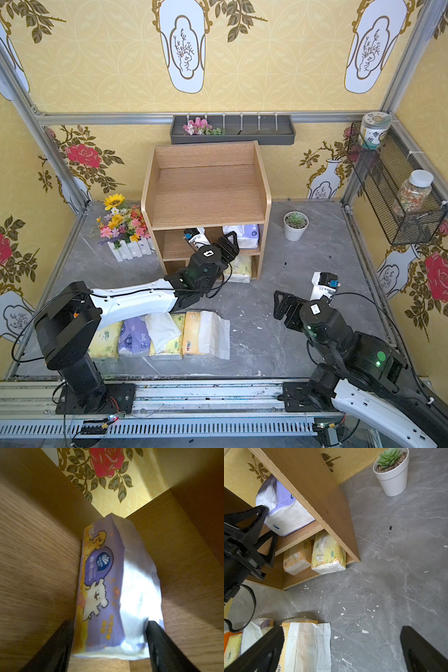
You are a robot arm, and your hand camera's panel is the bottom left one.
[request] By how much, and which way, is the lavender tissue pack near (102, 583) off to the side of the gripper?
[reply] Left 0.5cm.
[request] up/down in my cam frame to face the lavender tissue pack near (102, 583)
[reply] Up.
[request] How far does the hand need to go straight ahead to be even with the lavender tissue pack near (102, 583)?
[reply] About 2.2cm.
